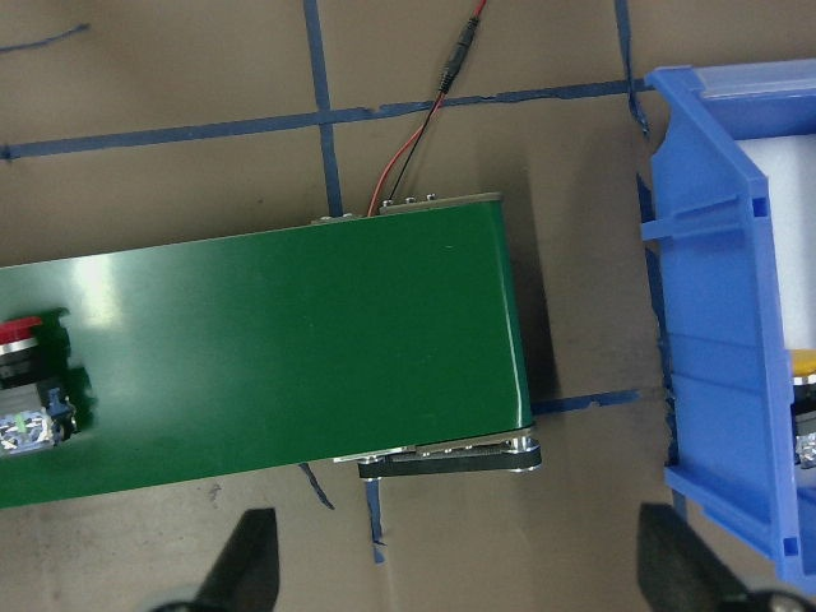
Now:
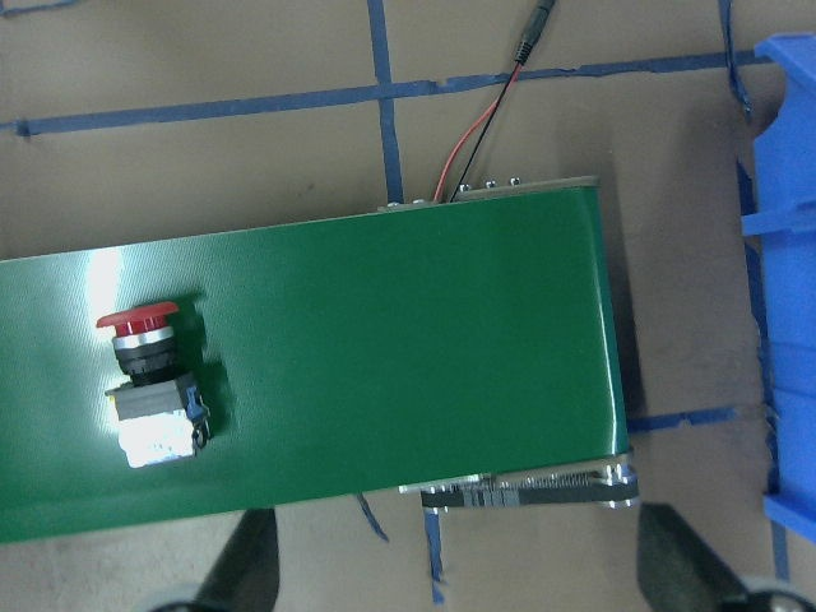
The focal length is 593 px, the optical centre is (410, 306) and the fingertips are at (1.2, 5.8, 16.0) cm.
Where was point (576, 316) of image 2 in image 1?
[484, 312]
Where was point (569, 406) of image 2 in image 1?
[479, 387]
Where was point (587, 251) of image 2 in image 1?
[493, 257]
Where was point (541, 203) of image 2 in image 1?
[452, 216]
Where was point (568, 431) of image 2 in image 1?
[477, 409]
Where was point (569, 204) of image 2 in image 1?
[477, 217]
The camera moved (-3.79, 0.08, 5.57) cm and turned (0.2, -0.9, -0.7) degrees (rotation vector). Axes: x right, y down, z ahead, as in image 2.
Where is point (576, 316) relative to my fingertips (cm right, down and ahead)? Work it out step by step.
In image 1: (484, 312)
Lens distortion: small
Without the rotation = (484, 312) rotated by (-0.2, 0.9, 0.7) degrees = (493, 315)
Parallax in x = 493 − 576 = -83 px
Pixels from centre = 493 − 410 = 83 px
Depth = (focal length × move right − pixels from centre × move ahead) / parallax = (593 × (-3.79) − 83 × 5.57) / (-83) = (-2247.47 − 462.31) / (-83) = -2709.78 / (-83) = 32.6 cm
Right of the camera = (x − centre x) × depth / focal length = (576 − 410) × 32.6 / 593 = 9.1 cm
Down from the camera = (y − centre y) × depth / focal length = (316 − 306) × 32.6 / 593 = 0.5 cm
From the fingertips = (right, down, depth) − fingertips = (9.1, 0.5, 32.6) − (1.2, 5.8, 16.0) = (7.9, -5.3, 16.6) cm
If I closed now, would that point be between the fingertips? no
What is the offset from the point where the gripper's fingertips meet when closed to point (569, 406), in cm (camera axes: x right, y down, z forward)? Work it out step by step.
In image 1: (479, 387)
Lens distortion: small
Without the rotation = (479, 387) rotated by (-0.2, 0.9, 0.7) degrees = (487, 390)
Parallax in x = 487 − 569 = -82 px
Pixels from centre = 487 − 410 = 77 px
Depth = (focal length × move right − pixels from centre × move ahead) / parallax = (593 × (-3.79) − 77 × 5.57) / (-82) = (-2247.47 − 428.89) / (-82) = -2676.36 / (-82) = 32.6 cm
Right of the camera = (x − centre x) × depth / focal length = (569 − 410) × 32.6 / 593 = 8.7 cm
Down from the camera = (y − centre y) × depth / focal length = (406 − 306) × 32.6 / 593 = 5.5 cm
From the fingertips = (right, down, depth) − fingertips = (8.7, 5.5, 32.6) − (1.2, 5.8, 16.0) = (7.5, -0.3, 16.6) cm
If I closed now, would that point be between the fingertips? no
